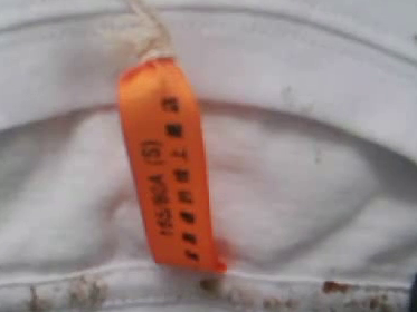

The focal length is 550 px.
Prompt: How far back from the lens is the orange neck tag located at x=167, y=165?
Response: ~9.6 cm

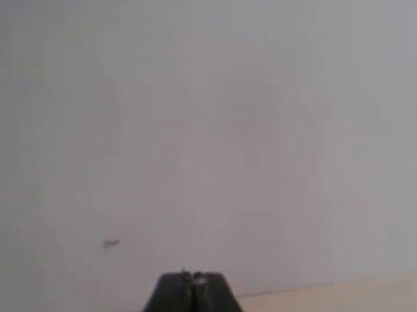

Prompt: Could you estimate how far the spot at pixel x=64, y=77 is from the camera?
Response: ~69.8 cm

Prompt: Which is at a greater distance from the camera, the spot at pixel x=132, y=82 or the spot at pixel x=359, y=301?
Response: the spot at pixel x=359, y=301

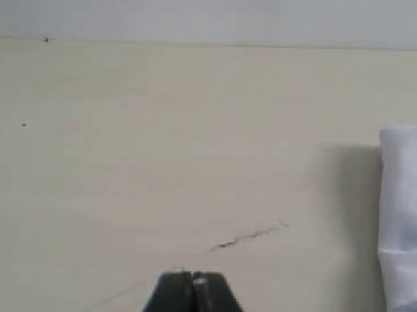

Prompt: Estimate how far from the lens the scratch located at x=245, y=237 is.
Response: ~38.9 cm

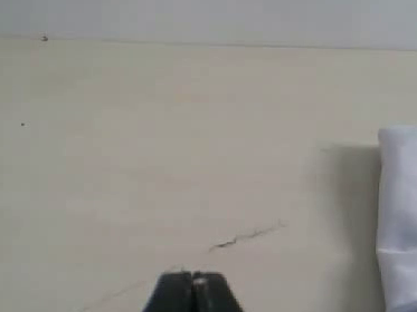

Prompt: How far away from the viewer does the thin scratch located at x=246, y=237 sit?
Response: ~38.9 cm

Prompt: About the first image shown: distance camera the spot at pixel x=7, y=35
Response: ~10.7 cm

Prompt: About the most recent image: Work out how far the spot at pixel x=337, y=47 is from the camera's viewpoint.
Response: ~67.4 cm

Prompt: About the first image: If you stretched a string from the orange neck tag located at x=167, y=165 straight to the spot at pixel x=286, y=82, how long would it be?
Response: ~3.2 cm

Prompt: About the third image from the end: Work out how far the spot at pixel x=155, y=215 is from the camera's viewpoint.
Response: ~80.3 cm

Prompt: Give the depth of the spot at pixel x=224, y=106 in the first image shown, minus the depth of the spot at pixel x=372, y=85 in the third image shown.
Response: -48.0 cm

